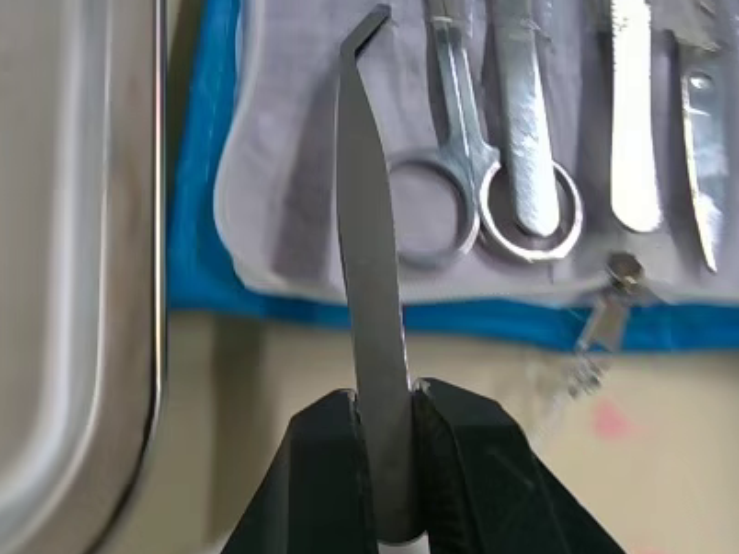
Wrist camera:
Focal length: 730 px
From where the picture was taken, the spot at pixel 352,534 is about 6.6 cm away.
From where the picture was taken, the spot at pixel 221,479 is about 13.3 cm away.
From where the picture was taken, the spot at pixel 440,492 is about 8.1 cm away.
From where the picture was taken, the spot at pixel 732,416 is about 14.0 cm away.
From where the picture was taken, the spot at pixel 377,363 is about 10.3 cm away.
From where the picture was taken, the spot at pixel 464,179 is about 15.6 cm away.
